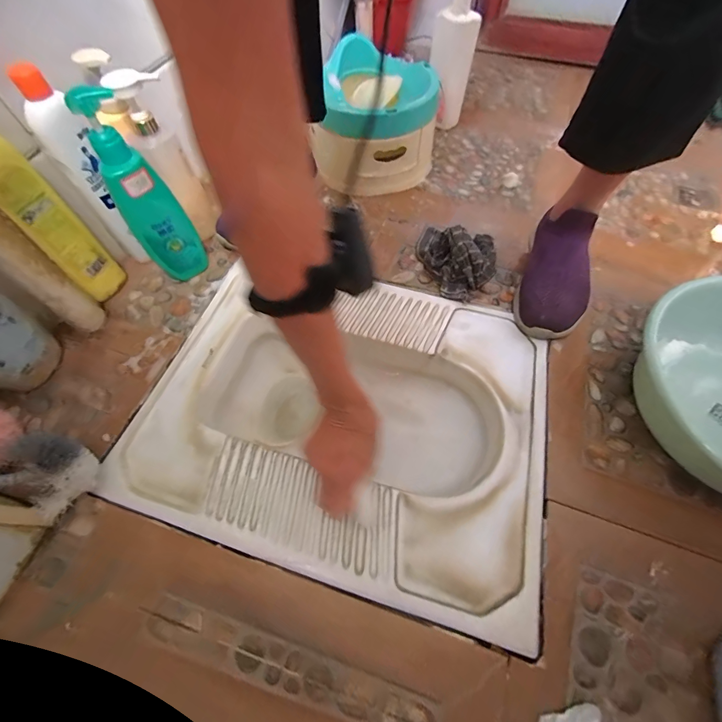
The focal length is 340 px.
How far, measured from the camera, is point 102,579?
1.157 feet

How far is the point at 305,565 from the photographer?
0.36 m

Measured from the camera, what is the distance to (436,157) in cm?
83.8

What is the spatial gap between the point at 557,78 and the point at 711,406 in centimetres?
109.5

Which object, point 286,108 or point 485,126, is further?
point 485,126

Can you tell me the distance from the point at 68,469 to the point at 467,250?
575mm

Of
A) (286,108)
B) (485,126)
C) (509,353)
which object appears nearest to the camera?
(286,108)

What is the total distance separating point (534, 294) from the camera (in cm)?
49.2

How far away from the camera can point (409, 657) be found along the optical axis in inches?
12.69

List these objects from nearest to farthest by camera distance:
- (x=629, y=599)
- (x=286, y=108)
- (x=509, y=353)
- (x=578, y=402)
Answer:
1. (x=286, y=108)
2. (x=629, y=599)
3. (x=578, y=402)
4. (x=509, y=353)

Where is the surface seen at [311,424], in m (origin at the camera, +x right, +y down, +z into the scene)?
(-0.093, 0.117, 0.621)

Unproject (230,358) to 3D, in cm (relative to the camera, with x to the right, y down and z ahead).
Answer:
(-20.2, -0.4, 51.8)

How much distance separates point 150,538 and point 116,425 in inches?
6.07

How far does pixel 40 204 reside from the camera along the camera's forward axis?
42.3cm

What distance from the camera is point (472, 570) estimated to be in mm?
356

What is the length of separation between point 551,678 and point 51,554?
0.52m

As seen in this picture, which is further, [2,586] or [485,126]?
[485,126]

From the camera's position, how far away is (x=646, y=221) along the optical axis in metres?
0.73

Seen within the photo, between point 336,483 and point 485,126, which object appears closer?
point 336,483

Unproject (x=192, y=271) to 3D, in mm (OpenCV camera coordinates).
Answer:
(-280, -148, 557)

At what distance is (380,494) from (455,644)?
154 millimetres

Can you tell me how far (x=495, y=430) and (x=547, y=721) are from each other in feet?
0.90

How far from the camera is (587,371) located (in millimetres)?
470
